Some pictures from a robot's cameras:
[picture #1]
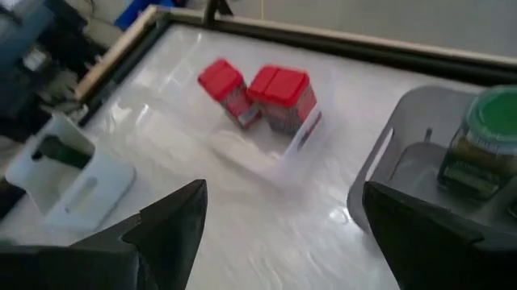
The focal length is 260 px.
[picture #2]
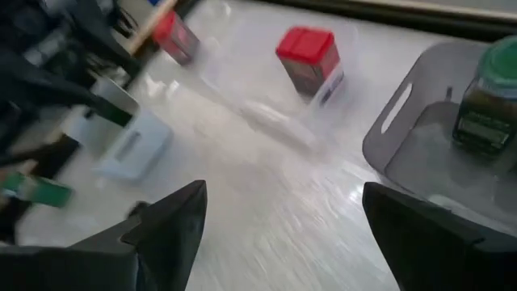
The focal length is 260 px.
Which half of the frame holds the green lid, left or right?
right
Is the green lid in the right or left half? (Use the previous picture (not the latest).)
right
